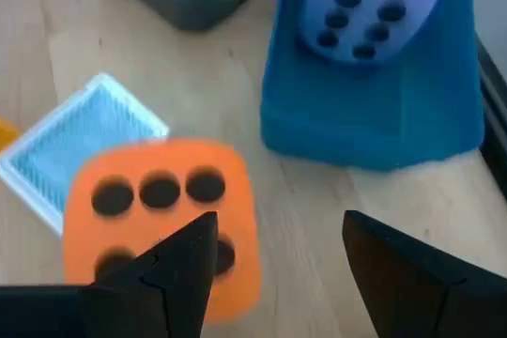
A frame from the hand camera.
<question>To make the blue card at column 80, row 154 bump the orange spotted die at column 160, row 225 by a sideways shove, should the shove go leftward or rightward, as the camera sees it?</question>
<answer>rightward</answer>
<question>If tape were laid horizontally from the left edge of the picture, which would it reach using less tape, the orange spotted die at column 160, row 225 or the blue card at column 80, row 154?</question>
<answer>the blue card</answer>
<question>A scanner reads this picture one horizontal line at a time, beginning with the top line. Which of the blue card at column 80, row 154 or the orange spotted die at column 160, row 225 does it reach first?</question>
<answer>the blue card</answer>
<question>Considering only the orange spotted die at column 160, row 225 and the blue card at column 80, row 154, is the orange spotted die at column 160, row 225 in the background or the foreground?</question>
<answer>the foreground</answer>
